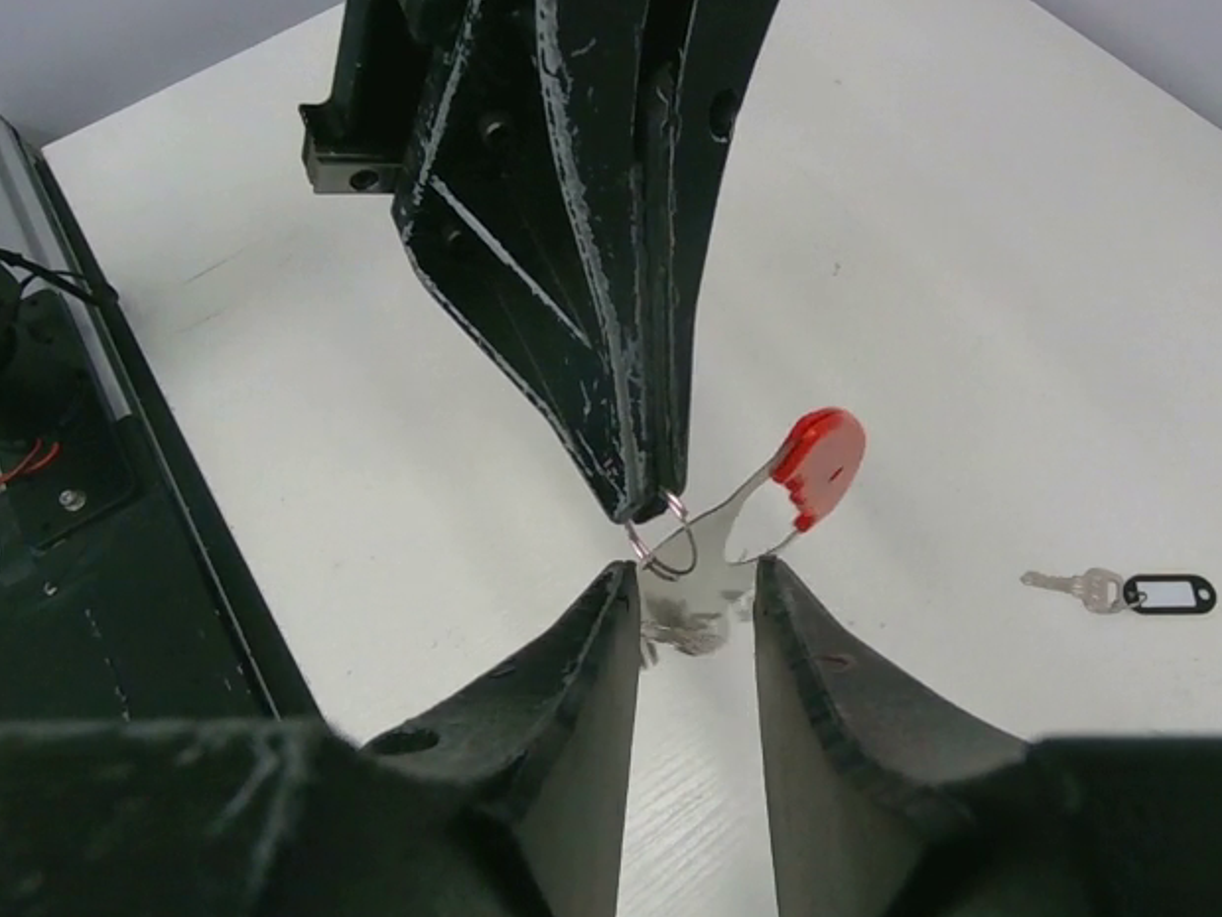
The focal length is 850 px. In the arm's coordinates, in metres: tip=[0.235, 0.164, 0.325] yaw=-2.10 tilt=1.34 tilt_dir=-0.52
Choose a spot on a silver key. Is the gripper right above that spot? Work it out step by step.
Silver key: pixel (1092, 586)
Where the gripper would land: (744, 787)
Gap right in the image ≈ 0.193 m
Gap up in the image ≈ 0.100 m
Image right, in the arm's axes = (cos(yaw), sin(yaw)) = (cos(-2.10), sin(-2.10)) = (-0.505, -0.863)
Image up, in the arm's axes = (-sin(yaw), cos(yaw)) = (0.863, -0.505)
Move = gap right * image right + gap up * image up = 0.193 * (-0.505, -0.863) + 0.100 * (0.863, -0.505) = (-0.011, -0.217) m
New position = tip + move = (0.235, 0.164) + (-0.011, -0.217) = (0.224, -0.053) m
Distance to move = sqrt((-0.011)^2 + (-0.217)^2) = 0.217 m
Lined up (within 0.02 m)? 0.217 >= 0.02, so no
